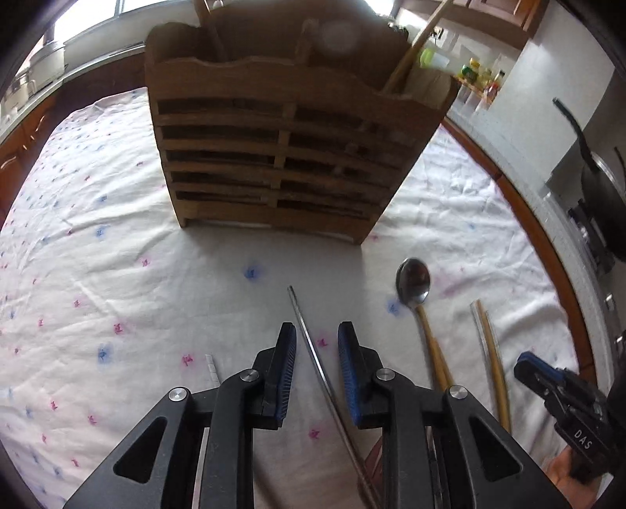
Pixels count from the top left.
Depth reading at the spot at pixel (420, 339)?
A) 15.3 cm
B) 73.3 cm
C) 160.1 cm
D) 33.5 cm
A
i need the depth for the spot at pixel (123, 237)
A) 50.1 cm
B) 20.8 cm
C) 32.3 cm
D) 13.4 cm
D
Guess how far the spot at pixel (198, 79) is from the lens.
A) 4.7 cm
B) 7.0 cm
B
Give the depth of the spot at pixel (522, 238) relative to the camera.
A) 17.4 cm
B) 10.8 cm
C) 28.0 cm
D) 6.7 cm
C
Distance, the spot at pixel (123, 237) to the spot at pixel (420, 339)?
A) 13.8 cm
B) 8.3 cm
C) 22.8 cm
C
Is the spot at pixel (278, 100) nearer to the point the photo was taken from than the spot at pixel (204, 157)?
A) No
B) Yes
B
